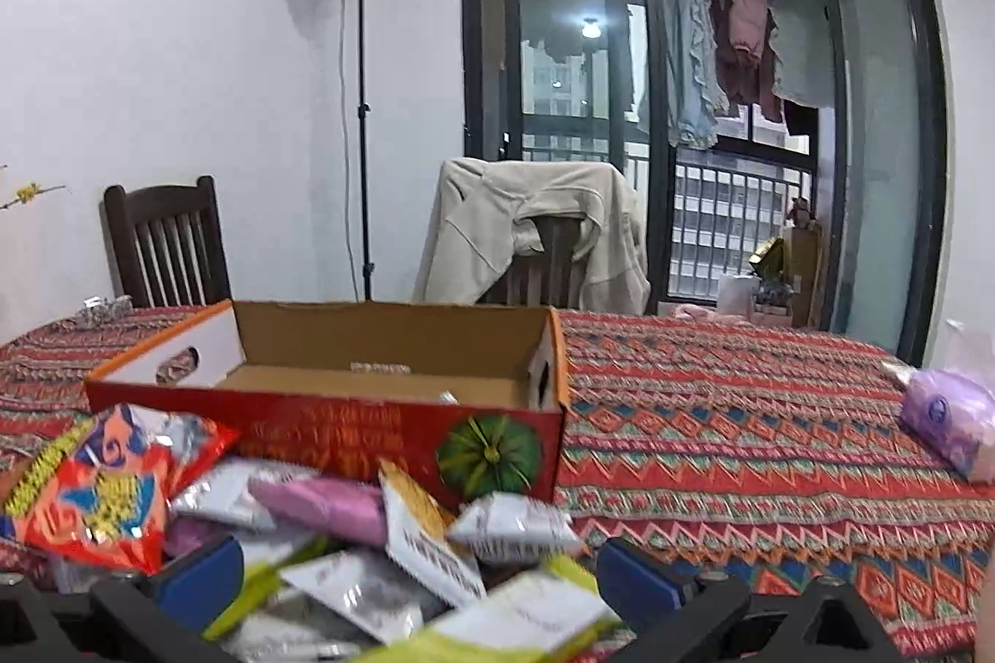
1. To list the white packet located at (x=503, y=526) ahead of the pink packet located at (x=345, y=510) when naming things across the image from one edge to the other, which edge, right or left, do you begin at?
Right
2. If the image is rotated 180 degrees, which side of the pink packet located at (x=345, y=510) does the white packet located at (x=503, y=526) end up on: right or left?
Left
